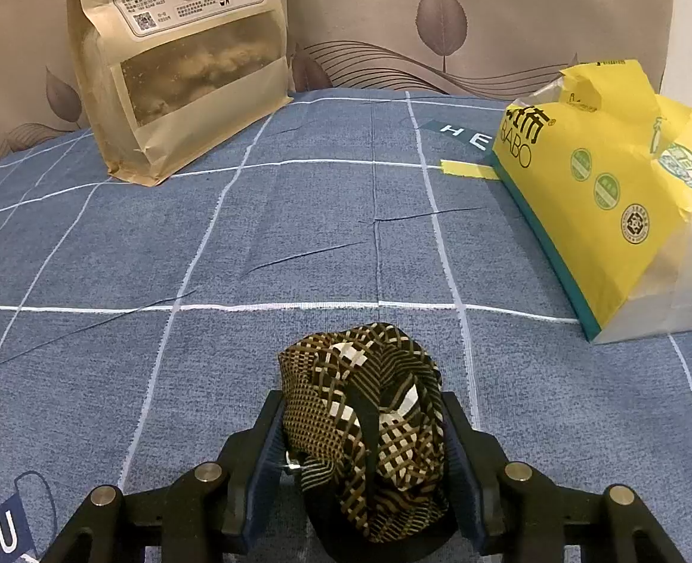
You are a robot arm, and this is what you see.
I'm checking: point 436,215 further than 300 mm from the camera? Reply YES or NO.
NO
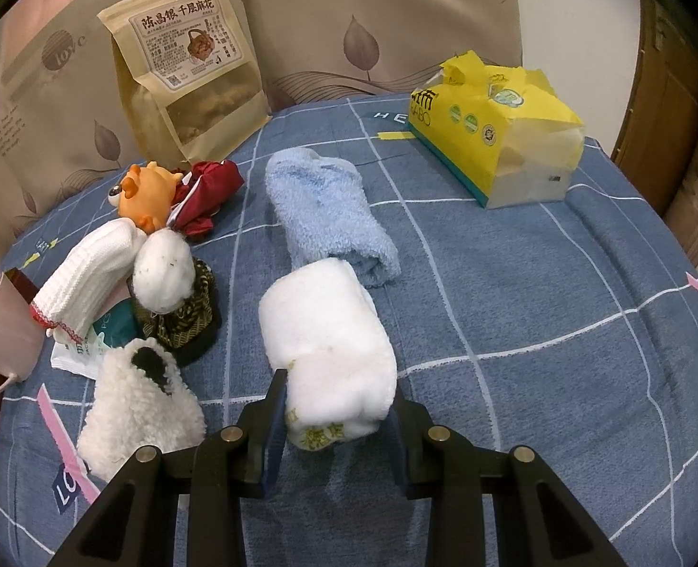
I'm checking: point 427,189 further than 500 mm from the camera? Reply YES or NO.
NO
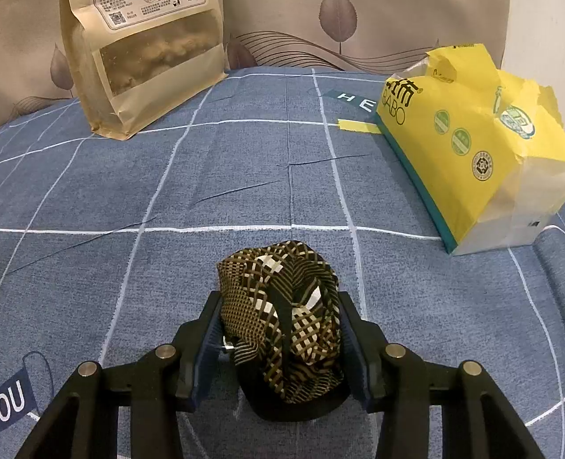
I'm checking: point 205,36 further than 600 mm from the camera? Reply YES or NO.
NO
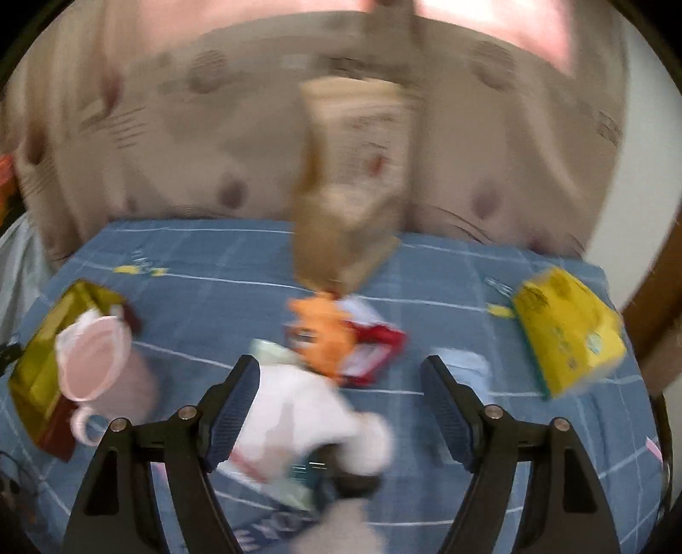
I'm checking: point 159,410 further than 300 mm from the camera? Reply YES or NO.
NO
